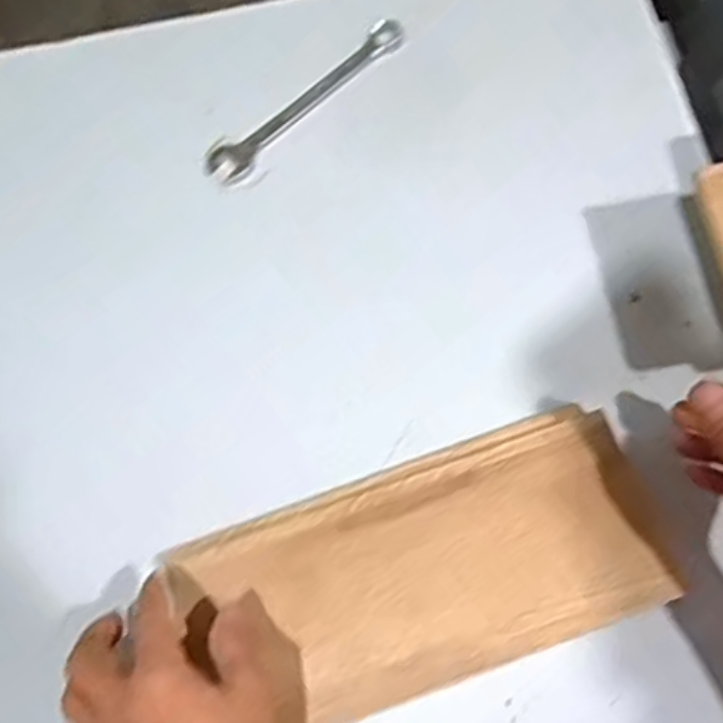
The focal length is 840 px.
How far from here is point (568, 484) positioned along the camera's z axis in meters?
0.52

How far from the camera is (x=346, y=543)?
52.5 cm

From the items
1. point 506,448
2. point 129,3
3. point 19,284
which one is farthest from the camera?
point 129,3

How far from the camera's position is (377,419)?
2.572ft

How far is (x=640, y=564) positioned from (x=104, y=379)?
472 mm

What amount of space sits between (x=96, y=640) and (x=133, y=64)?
49.4 centimetres

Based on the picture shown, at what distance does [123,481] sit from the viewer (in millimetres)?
722

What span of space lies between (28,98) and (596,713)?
2.128 ft

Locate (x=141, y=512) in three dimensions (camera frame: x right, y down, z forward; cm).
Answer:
(-18.4, 12.9, 71.6)

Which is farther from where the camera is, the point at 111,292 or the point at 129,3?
the point at 129,3

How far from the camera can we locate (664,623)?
0.51m

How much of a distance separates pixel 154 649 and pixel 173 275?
398 mm

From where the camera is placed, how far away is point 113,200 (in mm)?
755

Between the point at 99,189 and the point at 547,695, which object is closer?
the point at 547,695

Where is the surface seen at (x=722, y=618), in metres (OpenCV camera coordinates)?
(0.241, 0.173, 0.532)

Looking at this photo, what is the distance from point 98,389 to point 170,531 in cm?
13.6

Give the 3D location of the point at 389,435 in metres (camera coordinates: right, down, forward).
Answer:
(0.027, 0.071, 0.782)

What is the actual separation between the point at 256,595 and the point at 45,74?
0.48 metres

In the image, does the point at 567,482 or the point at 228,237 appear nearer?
the point at 567,482

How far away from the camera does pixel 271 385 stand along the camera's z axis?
0.78 meters

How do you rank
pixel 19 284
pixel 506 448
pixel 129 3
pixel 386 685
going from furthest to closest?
pixel 129 3
pixel 19 284
pixel 506 448
pixel 386 685

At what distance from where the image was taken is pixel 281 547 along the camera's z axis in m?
0.53

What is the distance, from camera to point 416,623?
1.639ft
